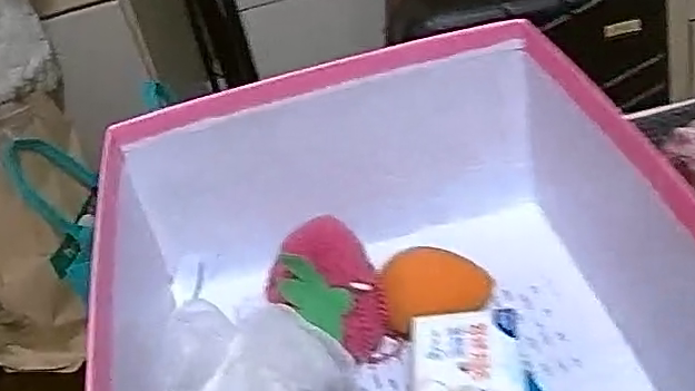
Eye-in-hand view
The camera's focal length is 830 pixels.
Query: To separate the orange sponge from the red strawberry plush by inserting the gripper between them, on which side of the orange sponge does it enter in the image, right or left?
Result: Left
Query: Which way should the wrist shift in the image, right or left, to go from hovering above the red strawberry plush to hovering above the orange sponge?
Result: Right
